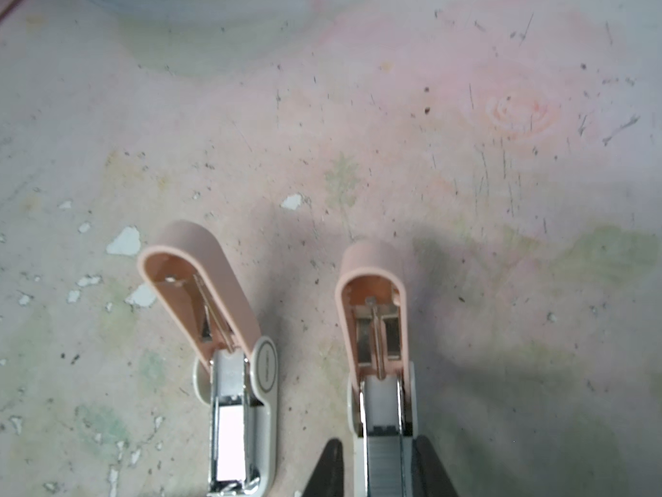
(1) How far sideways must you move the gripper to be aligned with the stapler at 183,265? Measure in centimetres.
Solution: 6.5cm to the left.
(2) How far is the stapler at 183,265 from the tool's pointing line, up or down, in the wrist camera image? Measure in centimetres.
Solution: 3.7cm up.
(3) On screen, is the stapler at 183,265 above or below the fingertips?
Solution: Above.
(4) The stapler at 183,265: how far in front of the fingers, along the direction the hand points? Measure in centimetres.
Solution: Around 4.1cm.
